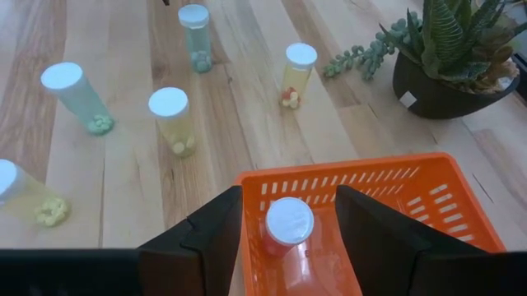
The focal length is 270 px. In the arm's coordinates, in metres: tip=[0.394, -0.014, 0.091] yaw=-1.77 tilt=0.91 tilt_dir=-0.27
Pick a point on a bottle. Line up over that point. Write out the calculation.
Bottle: pixel (289, 224)
Where the gripper would land: (276, 223)
Gap right in the picture: about 0.007 m
Gap up in the picture: about 0.000 m
Picture right, in the arm's axes = (cos(yaw), sin(yaw)) = (cos(-1.77), sin(-1.77)) = (-0.198, -0.980)
Picture up, in the arm's axes = (-sin(yaw), cos(yaw)) = (0.980, -0.198)
Move = gap right * picture right + gap up * picture up = 0.007 * (-0.198, -0.980) + 0.000 * (0.980, -0.198) = (-0.001, -0.007) m
Goal = tip + move = (0.394, -0.014) + (-0.001, -0.007) = (0.393, -0.021) m
Length of the move = sqrt((-0.001)^2 + (-0.007)^2) = 0.007 m
Already lined up (within 0.02 m)? 0.007 < 0.02, so yes
